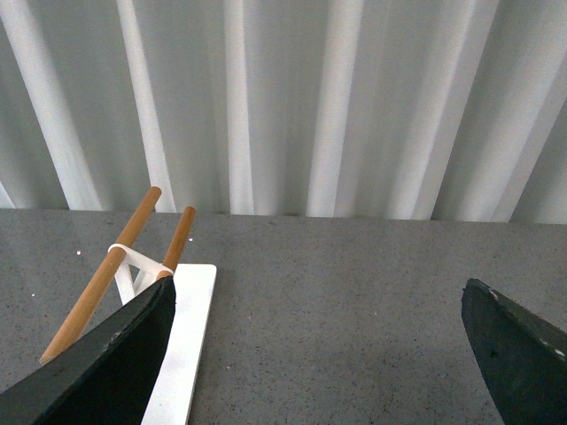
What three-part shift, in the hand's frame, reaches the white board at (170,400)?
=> 0.120 metres left, 0.261 metres down, 0.133 metres forward
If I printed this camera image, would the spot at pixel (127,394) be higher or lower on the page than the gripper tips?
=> lower
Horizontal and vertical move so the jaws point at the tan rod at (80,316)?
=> 0.161 metres left, 0.127 metres down
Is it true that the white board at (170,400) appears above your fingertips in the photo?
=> no
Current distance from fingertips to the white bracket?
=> approximately 0.314 metres
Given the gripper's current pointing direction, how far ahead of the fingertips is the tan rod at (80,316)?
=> approximately 0.114 metres
